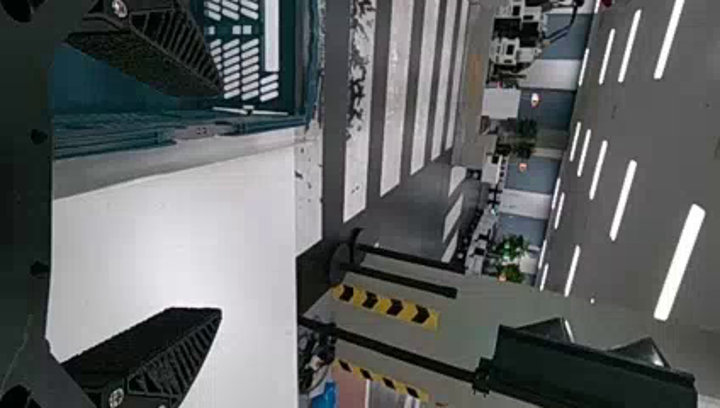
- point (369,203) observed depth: 322 cm
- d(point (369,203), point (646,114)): 470 cm
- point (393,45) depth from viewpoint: 306 cm
